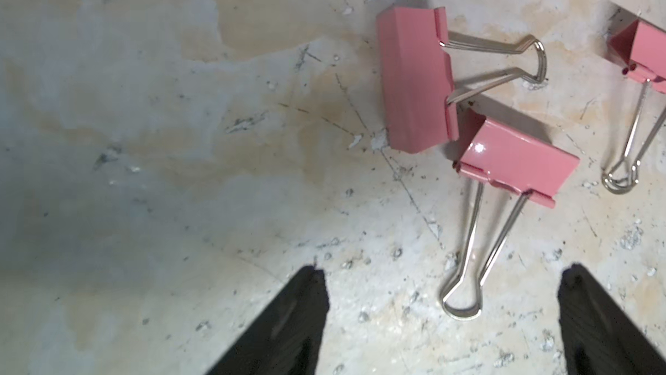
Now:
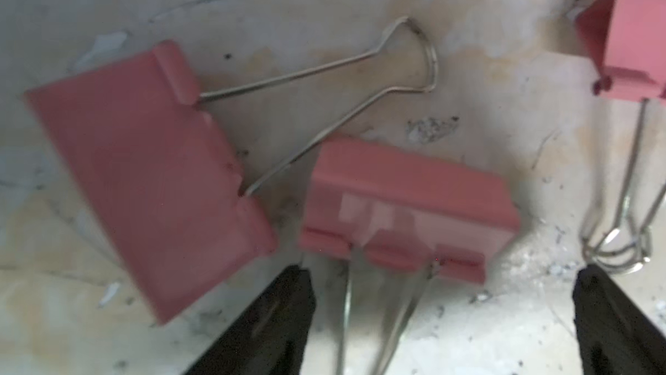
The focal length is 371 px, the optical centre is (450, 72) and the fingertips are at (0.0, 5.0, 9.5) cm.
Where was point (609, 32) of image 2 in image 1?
[633, 43]
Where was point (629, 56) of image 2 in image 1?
[642, 57]
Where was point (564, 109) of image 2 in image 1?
[598, 88]
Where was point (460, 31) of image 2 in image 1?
[554, 31]
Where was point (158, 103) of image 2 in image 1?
[430, 39]
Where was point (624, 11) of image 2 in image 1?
[641, 34]
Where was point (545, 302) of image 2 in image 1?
[580, 204]
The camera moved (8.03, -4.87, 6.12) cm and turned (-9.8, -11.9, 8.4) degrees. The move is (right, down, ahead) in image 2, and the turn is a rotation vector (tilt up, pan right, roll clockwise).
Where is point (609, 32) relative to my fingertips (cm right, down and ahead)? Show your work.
Same point in image 1: (633, 43)
Lens distortion: small
With the camera's turn undone = (633, 43) rotated by (9.8, 11.9, -8.4) degrees = (738, -69)
Parallax in x = 738 - 609 = 129 px
Pixels from centre = 738 - 450 = 288 px
Depth = (focal length * move right - pixels from centre * move ahead) / parallax = (371 * 8.03 - 288 * 6.12) / 129 = (2979.13 - 1762.56) / 129 = 1216.57 / 129 = 9.4 cm
Right of the camera = (x - centre x) * depth / focal length = (609 - 450) * 9.4 / 371 = 4.0 cm
Down from the camera = (y - centre y) * depth / focal length = (32 - 72) * 9.4 / 371 = -1.0 cm
From the fingertips = (right, down, depth) - fingertips = (4.0, -1.0, 9.4) - (0.0, 5.0, 9.5) = (4.0, -6.0, -0.1) cm
Between the fingers? no
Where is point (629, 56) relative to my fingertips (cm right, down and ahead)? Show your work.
Same point in image 1: (642, 57)
Lens distortion: small
With the camera's turn undone = (642, 57) rotated by (9.8, 11.9, -8.4) degrees = (751, -55)
Parallax in x = 751 - 629 = 122 px
Pixels from centre = 751 - 450 = 301 px
Depth = (focal length * move right - pixels from centre * move ahead) / parallax = (371 * 8.03 - 301 * 6.12) / 122 = (2979.13 - 1842.12) / 122 = 1137.01 / 122 = 9.3 cm
Right of the camera = (x - centre x) * depth / focal length = (629 - 450) * 9.3 / 371 = 4.5 cm
Down from the camera = (y - centre y) * depth / focal length = (56 - 72) * 9.3 / 371 = -0.4 cm
From the fingertips = (right, down, depth) - fingertips = (4.5, -0.4, 9.3) - (0.0, 5.0, 9.5) = (4.5, -5.4, -0.2) cm
Between the fingers? no
